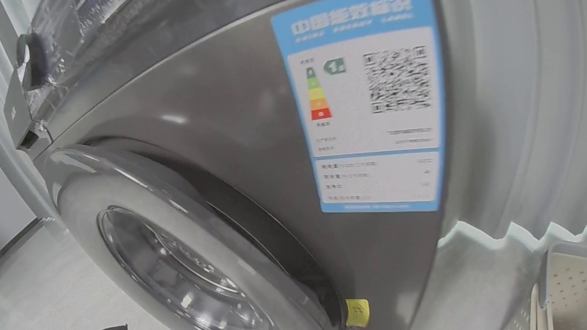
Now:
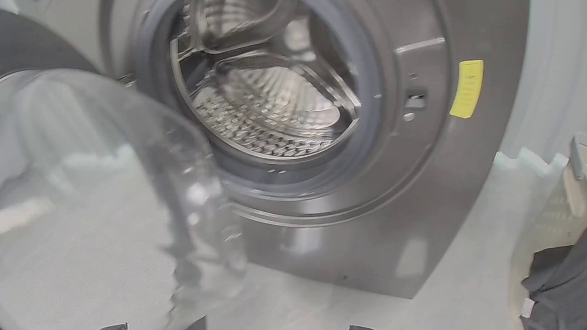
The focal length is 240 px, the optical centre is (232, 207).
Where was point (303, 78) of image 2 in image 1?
hidden
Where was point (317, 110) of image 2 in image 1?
hidden
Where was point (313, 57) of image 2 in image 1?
hidden
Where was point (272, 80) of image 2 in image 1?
hidden
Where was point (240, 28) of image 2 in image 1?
hidden
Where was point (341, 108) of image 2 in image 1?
hidden
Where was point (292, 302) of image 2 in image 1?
out of view
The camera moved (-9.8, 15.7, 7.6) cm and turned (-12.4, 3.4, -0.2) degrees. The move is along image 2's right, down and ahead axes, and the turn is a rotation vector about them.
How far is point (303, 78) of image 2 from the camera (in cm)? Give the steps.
Same point in image 1: hidden, so can't triangulate
Estimated depth ≈ 49.0 cm
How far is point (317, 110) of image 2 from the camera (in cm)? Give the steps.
Same point in image 1: hidden, so can't triangulate
Estimated depth ≈ 52.5 cm
